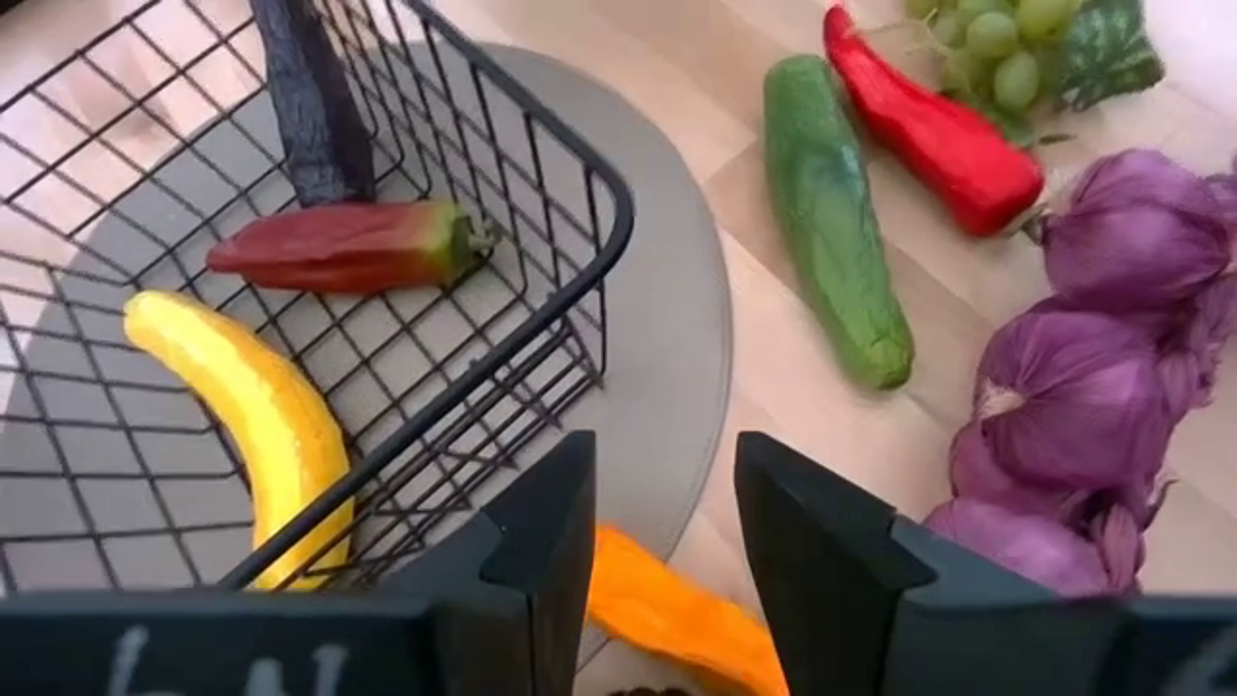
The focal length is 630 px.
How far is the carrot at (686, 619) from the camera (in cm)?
20.5
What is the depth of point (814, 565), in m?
0.074
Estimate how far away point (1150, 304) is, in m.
0.192
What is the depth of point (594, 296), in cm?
29.2
